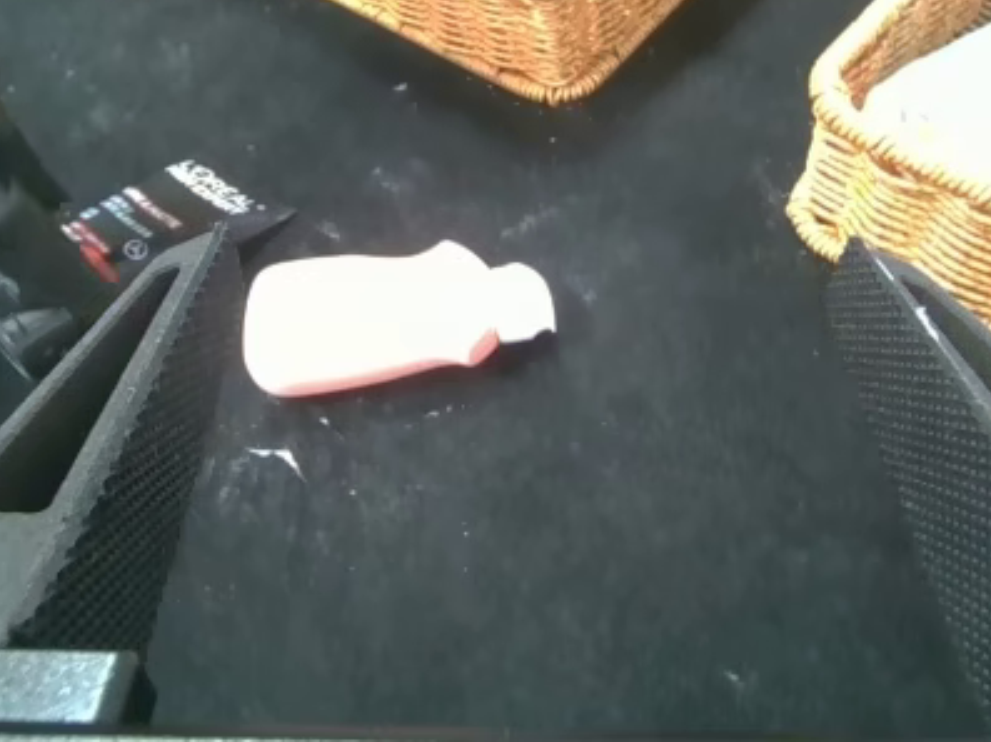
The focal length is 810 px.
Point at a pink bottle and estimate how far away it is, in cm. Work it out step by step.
Position in the image: (378, 323)
Edges: (388, 259), (404, 375)
Span in the image = √((404 − 388)² + (375 − 259)²) = 117 px
Physical span ≈ 4.6 cm
Distance = focal length × physical span / span in the image = 810 × 4.6 / 117 = 31.8 cm
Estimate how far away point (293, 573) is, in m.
0.284
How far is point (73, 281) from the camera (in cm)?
30.9
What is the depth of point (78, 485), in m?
0.082
